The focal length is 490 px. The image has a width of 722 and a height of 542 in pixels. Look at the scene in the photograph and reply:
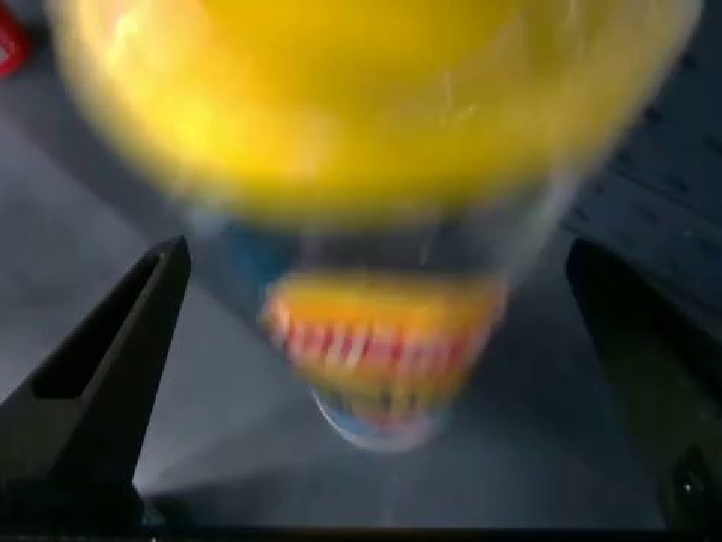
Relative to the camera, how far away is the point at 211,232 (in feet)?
0.915

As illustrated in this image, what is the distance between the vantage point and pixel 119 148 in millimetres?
310

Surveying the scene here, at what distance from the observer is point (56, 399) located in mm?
73

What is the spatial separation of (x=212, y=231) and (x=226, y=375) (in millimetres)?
86

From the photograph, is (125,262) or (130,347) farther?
(125,262)

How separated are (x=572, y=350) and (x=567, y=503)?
0.224ft

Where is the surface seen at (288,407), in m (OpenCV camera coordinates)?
(-0.035, 0.065, 0.232)

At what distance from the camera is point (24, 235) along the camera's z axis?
0.281 m

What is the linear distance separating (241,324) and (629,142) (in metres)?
0.198

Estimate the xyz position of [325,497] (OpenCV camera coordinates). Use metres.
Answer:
(-0.016, 0.099, 0.214)

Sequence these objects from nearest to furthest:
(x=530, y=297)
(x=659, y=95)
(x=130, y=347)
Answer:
(x=130, y=347), (x=659, y=95), (x=530, y=297)

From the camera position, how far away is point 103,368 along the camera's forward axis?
0.077 meters

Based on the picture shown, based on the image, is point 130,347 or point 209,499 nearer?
point 130,347

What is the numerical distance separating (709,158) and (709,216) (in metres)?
0.030

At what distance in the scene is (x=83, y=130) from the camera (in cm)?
31.8

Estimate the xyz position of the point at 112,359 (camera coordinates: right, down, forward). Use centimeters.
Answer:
(-4.1, 1.5, 7.9)

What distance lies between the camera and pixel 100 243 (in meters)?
0.277

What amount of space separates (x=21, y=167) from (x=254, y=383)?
0.216 metres

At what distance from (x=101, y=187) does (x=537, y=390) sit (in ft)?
0.890

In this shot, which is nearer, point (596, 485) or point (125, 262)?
point (596, 485)

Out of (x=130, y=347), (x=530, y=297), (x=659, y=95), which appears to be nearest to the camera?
(x=130, y=347)

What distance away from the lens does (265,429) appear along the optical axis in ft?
0.747

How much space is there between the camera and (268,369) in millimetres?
241
